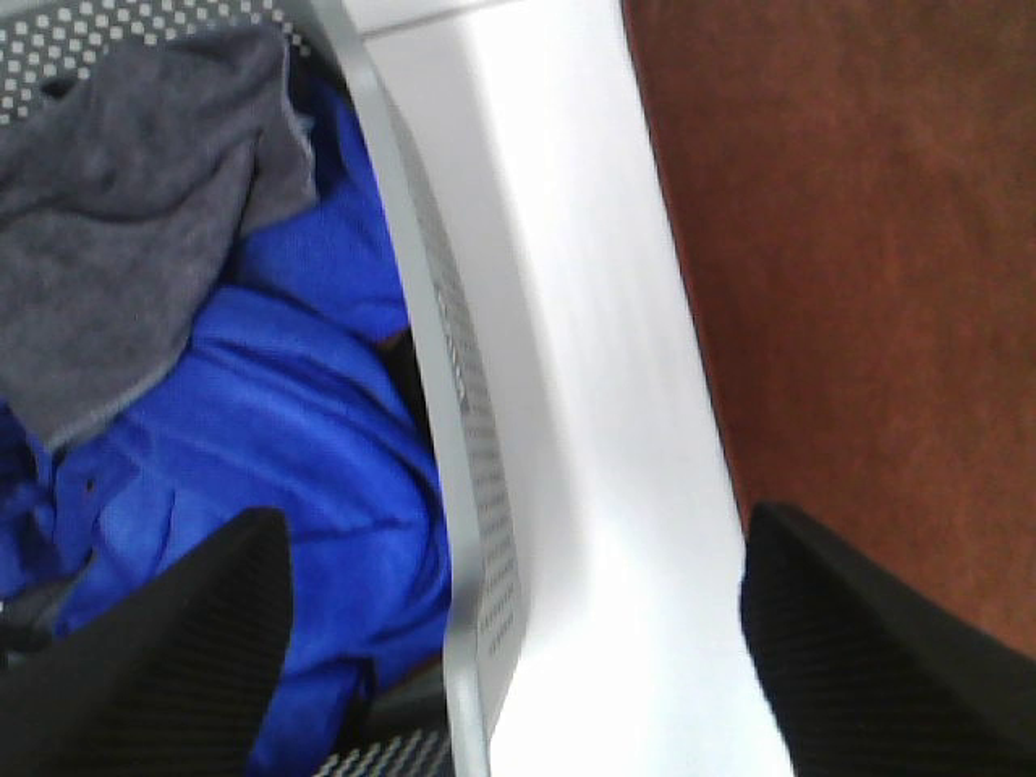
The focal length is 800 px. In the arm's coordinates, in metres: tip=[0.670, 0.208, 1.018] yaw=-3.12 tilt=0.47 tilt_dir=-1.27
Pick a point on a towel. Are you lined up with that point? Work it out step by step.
Towel: at (292, 437)
Going straight down, the gripper lands at: (580, 465)
Offset right in the image ≈ -0.116 m
Offset up in the image ≈ 0.014 m
Image right, in the arm's axes = (cos(yaw), sin(yaw)) = (cos(-3.12), sin(-3.12)) = (-1.000, -0.022)
Image up, in the arm's axes = (-sin(yaw), cos(yaw)) = (0.022, -1.000)
Move = offset right × image right + offset up × image up = -0.116 × (-1.000, -0.022) + 0.014 × (0.022, -1.000) = (0.116, -0.011) m
New position = tip + move = (0.670, 0.208) + (0.116, -0.011) = (0.786, 0.197) m
Distance to move = √(0.116² + (-0.011)²) = 0.117 m
Lined up (within 0.02 m)? 0.117 ≥ 0.02, so no
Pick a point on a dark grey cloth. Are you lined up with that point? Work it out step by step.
Dark grey cloth: at (122, 227)
Going straight down, the gripper lands at: (580, 465)
Offset right in the image ≈ -0.209 m
Offset up in the image ≈ 0.109 m
Image right, in the arm's axes = (cos(yaw), sin(yaw)) = (cos(-3.12), sin(-3.12)) = (-1.000, -0.022)
Image up, in the arm's axes = (-sin(yaw), cos(yaw)) = (0.022, -1.000)
Move = offset right × image right + offset up × image up = -0.209 × (-1.000, -0.022) + 0.109 × (0.022, -1.000) = (0.211, -0.104) m
New position = tip + move = (0.670, 0.208) + (0.211, -0.104) = (0.881, 0.104) m
Distance to move = √(0.211² + (-0.104)²) = 0.235 m
Lined up (within 0.02 m)? 0.235 ≥ 0.02, so no
